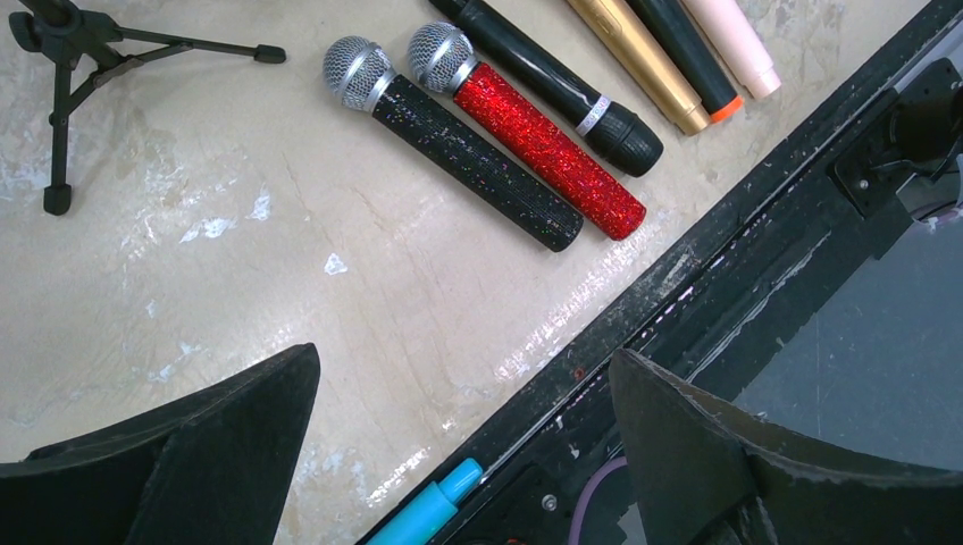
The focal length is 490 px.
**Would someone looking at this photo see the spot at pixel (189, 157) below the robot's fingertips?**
no

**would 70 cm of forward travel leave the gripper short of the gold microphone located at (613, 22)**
no

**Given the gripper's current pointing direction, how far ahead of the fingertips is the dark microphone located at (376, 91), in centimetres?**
approx. 25.5 cm

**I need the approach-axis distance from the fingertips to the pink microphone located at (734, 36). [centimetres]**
approx. 37.4 cm

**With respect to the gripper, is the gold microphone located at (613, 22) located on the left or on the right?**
right

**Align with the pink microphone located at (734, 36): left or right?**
right

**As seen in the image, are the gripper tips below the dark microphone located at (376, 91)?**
yes

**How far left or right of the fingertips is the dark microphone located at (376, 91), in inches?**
left by 2.9 in

